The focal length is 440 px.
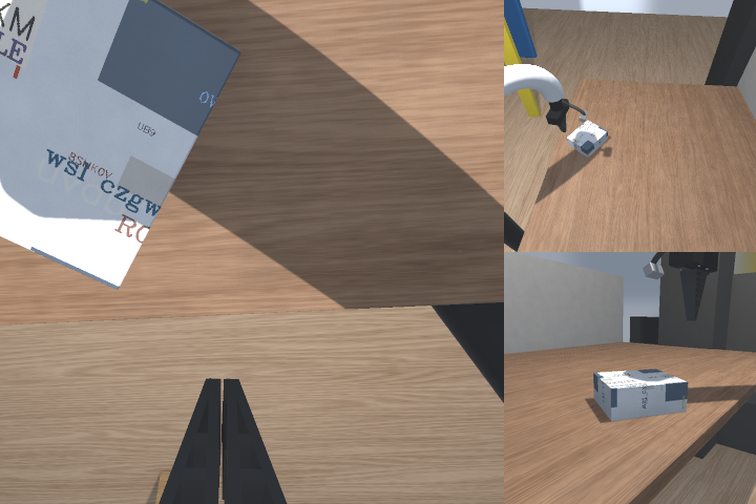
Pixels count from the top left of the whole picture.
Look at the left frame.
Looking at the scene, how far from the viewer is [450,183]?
297 mm

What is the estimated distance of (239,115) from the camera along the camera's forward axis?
27.1cm

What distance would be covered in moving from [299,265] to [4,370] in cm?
136.2

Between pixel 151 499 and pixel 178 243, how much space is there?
166.8 cm

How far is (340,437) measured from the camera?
1.517 m

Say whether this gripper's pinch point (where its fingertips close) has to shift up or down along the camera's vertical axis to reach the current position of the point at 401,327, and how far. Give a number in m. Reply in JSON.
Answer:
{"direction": "down", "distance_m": 0.180}

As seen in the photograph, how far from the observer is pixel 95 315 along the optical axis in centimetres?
33.1

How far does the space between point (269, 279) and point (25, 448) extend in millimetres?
1580

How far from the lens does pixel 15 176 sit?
21.7 centimetres

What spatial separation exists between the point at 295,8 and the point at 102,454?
1.630 meters

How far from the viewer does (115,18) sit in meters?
0.189

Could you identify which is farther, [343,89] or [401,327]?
[401,327]

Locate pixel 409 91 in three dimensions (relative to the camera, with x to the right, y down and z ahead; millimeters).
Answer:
(95, -96, 270)

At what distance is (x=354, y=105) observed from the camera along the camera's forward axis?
0.892 feet

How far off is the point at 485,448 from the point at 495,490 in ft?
0.781

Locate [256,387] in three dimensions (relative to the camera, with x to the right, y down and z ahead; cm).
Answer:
(1.1, 43.3, 140.4)

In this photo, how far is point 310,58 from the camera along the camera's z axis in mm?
259

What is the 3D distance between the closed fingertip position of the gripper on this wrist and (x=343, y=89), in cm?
20.7

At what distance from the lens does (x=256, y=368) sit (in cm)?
137.1

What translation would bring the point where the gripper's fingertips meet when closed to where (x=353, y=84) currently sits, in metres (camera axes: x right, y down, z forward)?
(0.070, -0.146, 0.135)

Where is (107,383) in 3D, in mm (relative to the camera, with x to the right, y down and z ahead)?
(-465, 424, 1376)

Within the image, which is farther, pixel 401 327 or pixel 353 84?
pixel 401 327

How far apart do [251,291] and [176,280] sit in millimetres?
57
